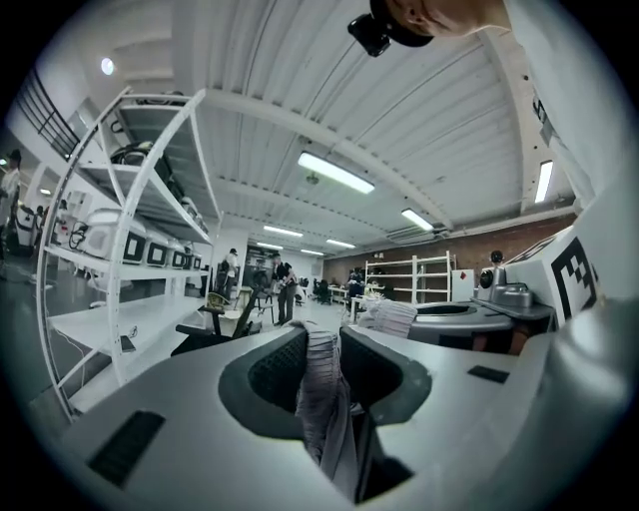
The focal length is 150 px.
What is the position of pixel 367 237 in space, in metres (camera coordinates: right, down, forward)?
(1.680, -0.565, 5.211)

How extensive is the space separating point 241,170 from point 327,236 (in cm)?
360.7

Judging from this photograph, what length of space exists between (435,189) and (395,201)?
86.8 cm

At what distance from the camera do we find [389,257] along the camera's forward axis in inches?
202.44

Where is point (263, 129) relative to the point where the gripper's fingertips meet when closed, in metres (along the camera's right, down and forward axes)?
(-0.771, -1.698, 1.490)

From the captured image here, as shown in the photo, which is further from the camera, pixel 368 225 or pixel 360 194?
pixel 368 225

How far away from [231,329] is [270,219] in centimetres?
366.8

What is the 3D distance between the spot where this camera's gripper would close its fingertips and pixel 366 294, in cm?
340.2

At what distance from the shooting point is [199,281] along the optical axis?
4.70 metres

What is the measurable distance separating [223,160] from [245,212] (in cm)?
226.1

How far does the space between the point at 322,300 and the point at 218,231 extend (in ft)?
14.97

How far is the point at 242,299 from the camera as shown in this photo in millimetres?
3538

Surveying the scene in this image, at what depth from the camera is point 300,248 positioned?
5360mm

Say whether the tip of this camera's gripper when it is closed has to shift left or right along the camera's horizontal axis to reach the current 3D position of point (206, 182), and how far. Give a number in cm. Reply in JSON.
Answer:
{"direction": "left", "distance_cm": 105.4}

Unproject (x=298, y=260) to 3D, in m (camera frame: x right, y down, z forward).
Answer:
(-0.823, 0.296, 5.428)

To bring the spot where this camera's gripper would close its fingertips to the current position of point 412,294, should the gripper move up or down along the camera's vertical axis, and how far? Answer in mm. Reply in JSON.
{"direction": "down", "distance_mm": 1136}

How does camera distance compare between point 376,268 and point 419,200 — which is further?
point 376,268

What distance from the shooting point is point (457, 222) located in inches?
129.44

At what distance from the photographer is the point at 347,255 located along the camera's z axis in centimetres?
568.0

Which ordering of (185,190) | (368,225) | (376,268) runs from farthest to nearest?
1. (376,268)
2. (368,225)
3. (185,190)

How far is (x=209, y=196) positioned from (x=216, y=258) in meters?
4.66

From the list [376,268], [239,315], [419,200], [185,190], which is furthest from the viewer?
[376,268]

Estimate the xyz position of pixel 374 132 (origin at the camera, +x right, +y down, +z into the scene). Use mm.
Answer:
(675, -1505, 1524)

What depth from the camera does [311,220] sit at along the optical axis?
4471 millimetres

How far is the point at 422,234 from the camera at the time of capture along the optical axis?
3.92 meters

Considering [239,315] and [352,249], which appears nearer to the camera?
[239,315]

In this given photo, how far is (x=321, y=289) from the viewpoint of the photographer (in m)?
5.64
